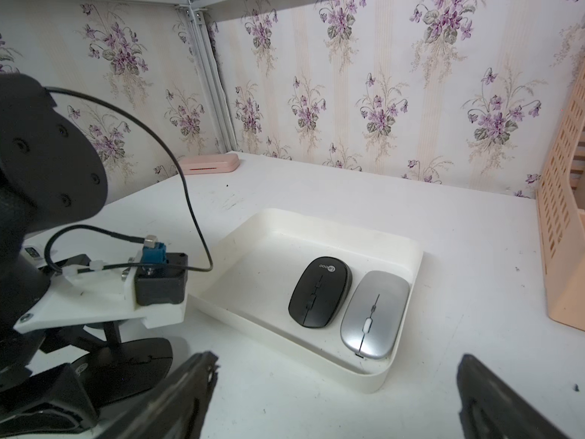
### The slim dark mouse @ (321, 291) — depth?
~295 millimetres

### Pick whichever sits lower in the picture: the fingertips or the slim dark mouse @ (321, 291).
the fingertips

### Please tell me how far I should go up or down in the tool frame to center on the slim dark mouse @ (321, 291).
110 millimetres down

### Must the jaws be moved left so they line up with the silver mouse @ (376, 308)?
no

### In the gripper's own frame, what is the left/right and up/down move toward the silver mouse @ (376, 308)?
52 millimetres right, 113 millimetres down

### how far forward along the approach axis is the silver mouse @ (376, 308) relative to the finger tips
~146 millimetres

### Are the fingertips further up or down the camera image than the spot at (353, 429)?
up

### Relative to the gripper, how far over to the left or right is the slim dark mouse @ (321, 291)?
8 millimetres left

